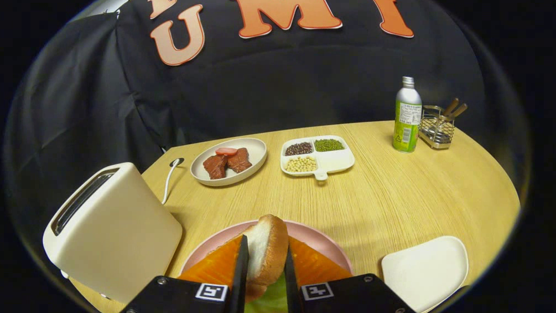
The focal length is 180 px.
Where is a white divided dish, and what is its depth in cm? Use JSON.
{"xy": [335, 161], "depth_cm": 37.4}
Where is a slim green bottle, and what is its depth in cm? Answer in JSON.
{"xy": [409, 104], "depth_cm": 27.5}
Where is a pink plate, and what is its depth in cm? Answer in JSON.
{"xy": [311, 236], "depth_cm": 20.9}
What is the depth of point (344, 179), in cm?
33.4
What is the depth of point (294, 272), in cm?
8.6
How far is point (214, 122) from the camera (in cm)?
78.4
